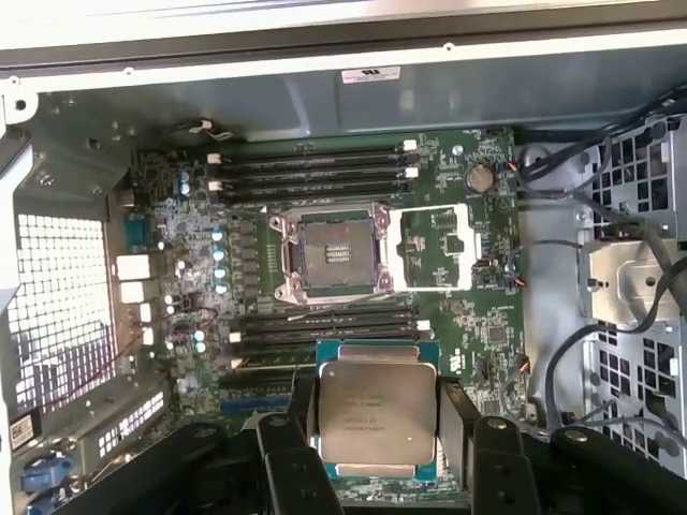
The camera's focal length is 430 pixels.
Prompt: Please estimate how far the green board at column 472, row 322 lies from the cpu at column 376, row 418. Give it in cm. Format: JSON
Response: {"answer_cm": 20.3}

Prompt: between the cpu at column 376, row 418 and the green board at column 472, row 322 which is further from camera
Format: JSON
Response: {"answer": "green board"}

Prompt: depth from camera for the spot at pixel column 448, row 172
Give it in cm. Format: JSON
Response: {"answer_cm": 33.2}

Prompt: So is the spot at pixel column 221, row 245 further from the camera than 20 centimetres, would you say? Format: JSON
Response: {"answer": true}

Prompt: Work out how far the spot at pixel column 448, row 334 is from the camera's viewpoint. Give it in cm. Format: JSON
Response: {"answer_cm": 33.7}

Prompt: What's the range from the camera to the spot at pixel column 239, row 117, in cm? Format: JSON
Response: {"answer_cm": 27.4}

